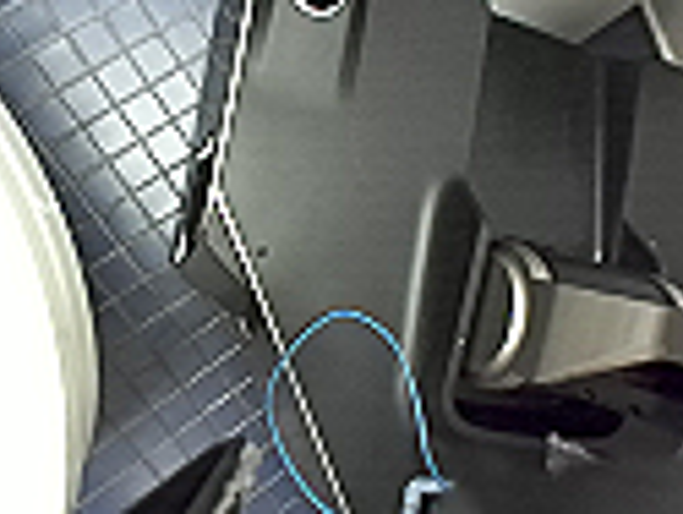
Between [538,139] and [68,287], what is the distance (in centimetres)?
47.7

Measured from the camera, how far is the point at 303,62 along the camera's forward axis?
0.413 m

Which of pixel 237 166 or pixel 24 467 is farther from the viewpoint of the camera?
pixel 237 166

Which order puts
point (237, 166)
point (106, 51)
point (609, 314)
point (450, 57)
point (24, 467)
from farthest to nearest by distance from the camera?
point (106, 51) > point (450, 57) > point (237, 166) > point (609, 314) > point (24, 467)

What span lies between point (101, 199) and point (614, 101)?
2.069 ft

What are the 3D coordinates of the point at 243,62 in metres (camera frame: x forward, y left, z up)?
(0.394, 0.080, 0.156)

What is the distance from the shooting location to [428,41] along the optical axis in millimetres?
461

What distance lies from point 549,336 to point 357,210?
0.178 metres

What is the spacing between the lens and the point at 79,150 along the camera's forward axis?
2.035ft

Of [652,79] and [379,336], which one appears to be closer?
[379,336]

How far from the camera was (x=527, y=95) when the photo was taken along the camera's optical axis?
0.542 meters

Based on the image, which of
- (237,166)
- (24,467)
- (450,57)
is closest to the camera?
(24,467)

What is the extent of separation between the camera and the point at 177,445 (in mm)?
693

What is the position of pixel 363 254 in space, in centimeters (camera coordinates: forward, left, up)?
(42.1, -1.8, 0.2)

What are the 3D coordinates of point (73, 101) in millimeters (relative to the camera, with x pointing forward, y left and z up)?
(614, 344, 200)

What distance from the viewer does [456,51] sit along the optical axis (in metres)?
0.471

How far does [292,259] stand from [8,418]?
22.0 cm

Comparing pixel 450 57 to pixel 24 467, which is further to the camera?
pixel 450 57

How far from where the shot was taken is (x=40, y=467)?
0.838 feet

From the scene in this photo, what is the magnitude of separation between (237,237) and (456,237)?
18.5 cm

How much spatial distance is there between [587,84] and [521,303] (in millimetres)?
332

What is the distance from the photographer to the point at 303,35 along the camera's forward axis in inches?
16.29

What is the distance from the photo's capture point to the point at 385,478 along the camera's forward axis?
0.425 meters
